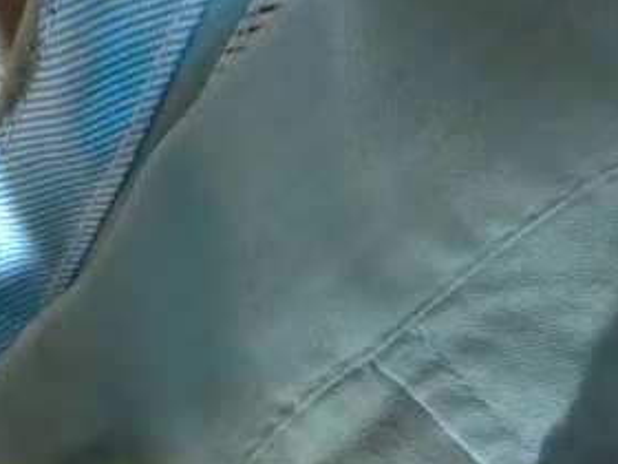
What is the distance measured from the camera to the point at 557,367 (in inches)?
3.95

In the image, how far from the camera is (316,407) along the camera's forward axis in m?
0.10

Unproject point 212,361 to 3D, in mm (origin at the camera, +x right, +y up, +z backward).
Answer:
(-14, -18, -99)

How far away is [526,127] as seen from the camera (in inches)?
3.20

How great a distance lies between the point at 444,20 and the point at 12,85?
4.7 cm

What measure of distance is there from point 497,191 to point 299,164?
2.3cm

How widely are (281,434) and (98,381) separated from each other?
2.8 cm

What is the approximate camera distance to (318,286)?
9.3cm

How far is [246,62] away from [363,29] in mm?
13

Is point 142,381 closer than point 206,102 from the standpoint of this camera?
No

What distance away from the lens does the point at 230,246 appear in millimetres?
89

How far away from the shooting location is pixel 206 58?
0.08 meters

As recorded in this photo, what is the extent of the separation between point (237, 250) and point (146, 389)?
0.089 ft

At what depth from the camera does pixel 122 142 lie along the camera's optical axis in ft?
0.27

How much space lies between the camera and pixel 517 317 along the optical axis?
0.10 meters

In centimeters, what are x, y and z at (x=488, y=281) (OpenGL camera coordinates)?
(2.3, -0.6, -9.2)

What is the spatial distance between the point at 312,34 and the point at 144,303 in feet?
0.13

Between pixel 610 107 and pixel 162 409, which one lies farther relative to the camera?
pixel 162 409

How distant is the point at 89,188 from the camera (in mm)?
84

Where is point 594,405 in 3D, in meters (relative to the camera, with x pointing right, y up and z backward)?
(0.041, -0.025, -0.104)
